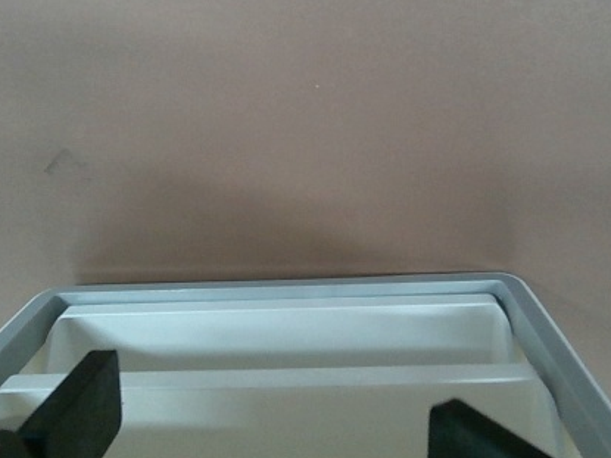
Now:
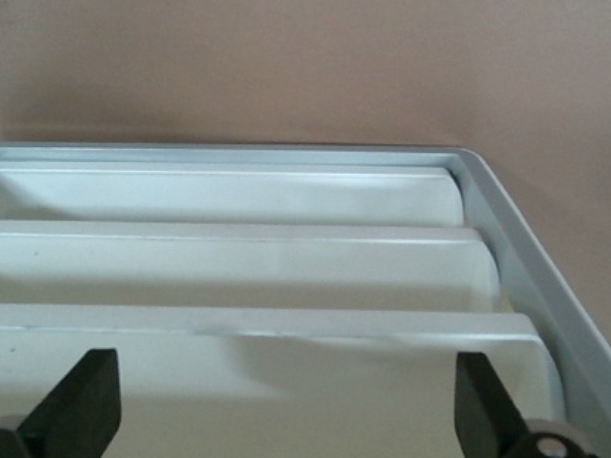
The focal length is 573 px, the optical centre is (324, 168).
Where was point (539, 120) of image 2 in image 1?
[575, 243]
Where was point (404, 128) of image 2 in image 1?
[448, 257]
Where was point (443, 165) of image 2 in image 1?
[489, 291]
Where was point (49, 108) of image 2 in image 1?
[120, 252]
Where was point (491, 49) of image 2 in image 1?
[524, 183]
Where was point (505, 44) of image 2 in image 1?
[538, 178]
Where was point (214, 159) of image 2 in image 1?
[274, 295]
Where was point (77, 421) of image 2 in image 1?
on the gripper
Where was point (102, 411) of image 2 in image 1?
on the gripper
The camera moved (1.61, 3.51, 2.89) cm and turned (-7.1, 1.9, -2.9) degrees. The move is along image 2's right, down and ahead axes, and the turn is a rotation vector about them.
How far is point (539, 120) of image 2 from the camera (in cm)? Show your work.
In image 1: (575, 243)
Lens distortion: small
Corrected for the turn = (575, 243) rotated by (7.1, -1.9, 2.9) degrees = (548, 183)
Shift in y = 183 − 120 = 63 px
Pixels from centre = 183 − 168 = 15 px
Depth = (focal length × move down − pixels from centre × move ahead) ÷ shift = (573 × 3.51 − 15 × 2.89) ÷ 63 = (2011.23 − 43.35) ÷ 63 = 1967.88 ÷ 63 = 31.2 cm
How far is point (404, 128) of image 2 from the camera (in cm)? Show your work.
In image 1: (448, 257)
Lens distortion: small
Corrected for the turn = (448, 257) rotated by (7.1, -1.9, 2.9) degrees = (424, 191)
Shift in y = 191 − 128 = 63 px
Pixels from centre = 191 − 168 = 23 px
Depth = (focal length × move down − pixels from centre × move ahead) ÷ shift = (573 × 3.51 − 23 × 2.89) ÷ 63 = (2011.23 − 66.47) ÷ 63 = 1944.76 ÷ 63 = 30.9 cm
